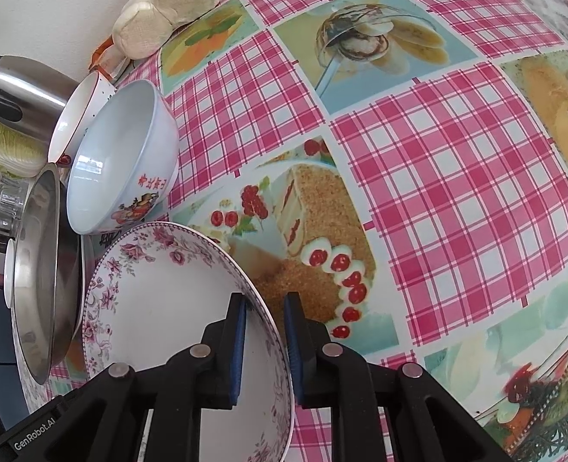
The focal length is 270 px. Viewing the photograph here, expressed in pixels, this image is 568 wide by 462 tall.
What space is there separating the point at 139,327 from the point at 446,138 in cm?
22.5

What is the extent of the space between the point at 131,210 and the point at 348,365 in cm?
13.2

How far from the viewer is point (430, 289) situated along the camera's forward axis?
10.3 cm

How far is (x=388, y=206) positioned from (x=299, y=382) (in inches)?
3.40

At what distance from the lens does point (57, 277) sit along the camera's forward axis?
13.1 centimetres

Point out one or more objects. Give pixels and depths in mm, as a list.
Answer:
- checked tablecloth [455, 178]: 106 mm

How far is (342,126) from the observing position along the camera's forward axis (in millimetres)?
133

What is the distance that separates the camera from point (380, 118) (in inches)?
4.94

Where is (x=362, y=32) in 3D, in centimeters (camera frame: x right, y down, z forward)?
(5.8, -13.7, 13.9)

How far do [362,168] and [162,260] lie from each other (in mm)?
132

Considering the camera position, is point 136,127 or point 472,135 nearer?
point 472,135

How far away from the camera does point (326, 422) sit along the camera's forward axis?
10.7 centimetres

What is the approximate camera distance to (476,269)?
0.095 metres

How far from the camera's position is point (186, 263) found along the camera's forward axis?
5.84 inches

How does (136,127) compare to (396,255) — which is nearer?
(396,255)

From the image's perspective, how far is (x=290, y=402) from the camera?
0.305ft

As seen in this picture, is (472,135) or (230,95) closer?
(472,135)

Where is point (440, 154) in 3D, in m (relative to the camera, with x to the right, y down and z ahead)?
(0.078, -0.038, 0.110)
